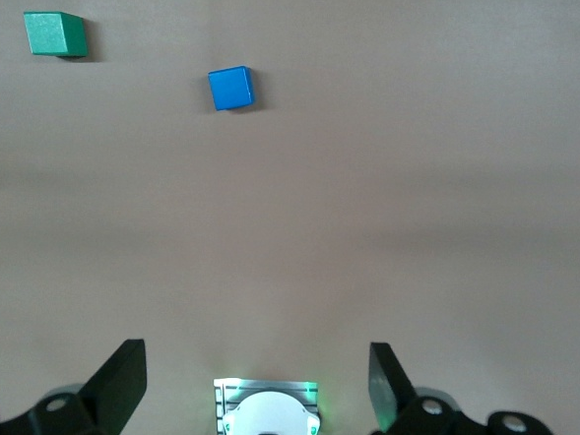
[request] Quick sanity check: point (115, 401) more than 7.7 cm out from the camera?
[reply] Yes.
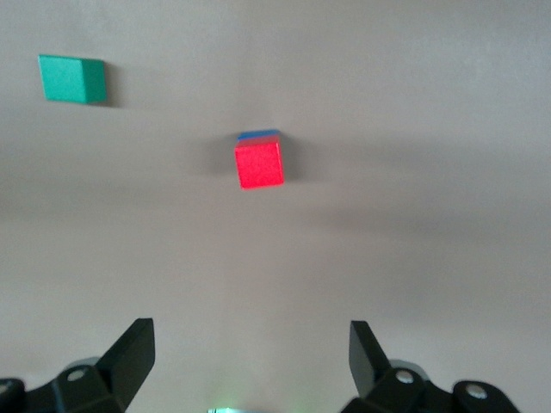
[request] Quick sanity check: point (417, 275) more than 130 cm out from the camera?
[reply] No.
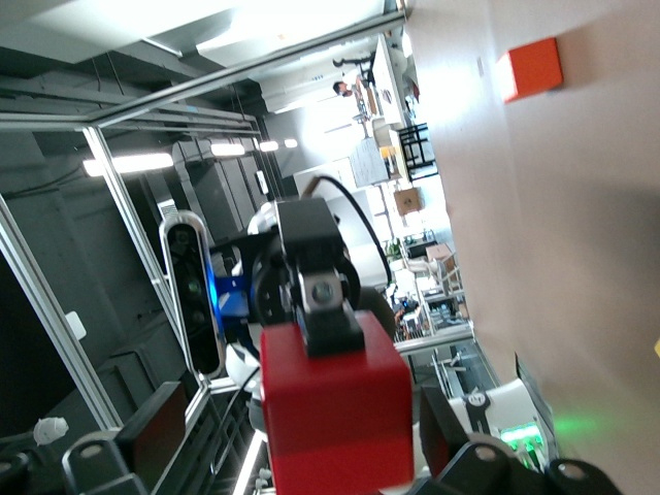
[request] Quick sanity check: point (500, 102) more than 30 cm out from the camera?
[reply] Yes.
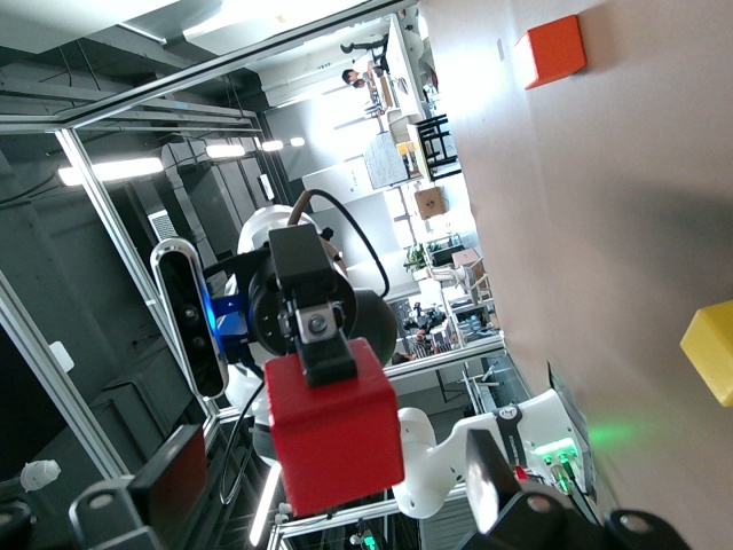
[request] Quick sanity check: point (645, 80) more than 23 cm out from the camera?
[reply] Yes.
